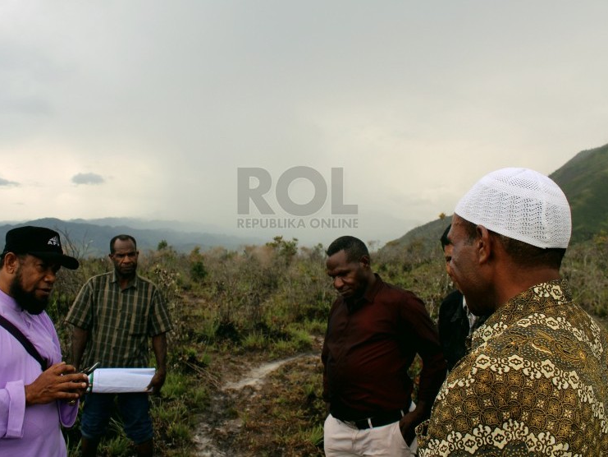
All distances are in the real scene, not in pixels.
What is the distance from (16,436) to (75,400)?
341mm

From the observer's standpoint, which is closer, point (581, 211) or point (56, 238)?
point (56, 238)

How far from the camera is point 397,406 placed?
265 cm

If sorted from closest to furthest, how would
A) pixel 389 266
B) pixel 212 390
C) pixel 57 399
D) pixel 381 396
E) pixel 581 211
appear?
pixel 57 399 < pixel 381 396 < pixel 212 390 < pixel 389 266 < pixel 581 211

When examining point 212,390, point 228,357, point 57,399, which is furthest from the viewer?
point 228,357

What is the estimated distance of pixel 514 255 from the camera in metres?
1.17

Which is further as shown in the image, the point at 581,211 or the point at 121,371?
the point at 581,211

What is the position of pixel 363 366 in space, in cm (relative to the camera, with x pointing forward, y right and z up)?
(268, 38, -87)

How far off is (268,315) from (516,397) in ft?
25.2

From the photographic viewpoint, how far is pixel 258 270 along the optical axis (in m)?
11.8

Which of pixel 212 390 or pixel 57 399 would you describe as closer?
pixel 57 399

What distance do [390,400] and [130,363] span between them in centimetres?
220

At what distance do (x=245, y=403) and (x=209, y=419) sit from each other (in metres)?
0.55

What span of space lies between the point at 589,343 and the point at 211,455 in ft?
13.2

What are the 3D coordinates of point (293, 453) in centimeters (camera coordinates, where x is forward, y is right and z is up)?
(421, -11, -224)

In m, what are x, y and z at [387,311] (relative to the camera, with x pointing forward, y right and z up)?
(2.75, 0.54, -0.54)

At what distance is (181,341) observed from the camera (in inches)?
267

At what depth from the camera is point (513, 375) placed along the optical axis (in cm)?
96

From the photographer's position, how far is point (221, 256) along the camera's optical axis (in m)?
16.2

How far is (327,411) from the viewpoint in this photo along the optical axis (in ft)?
9.92

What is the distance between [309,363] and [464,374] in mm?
5734

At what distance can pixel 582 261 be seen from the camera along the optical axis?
12.4 meters

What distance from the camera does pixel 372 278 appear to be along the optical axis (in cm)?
294
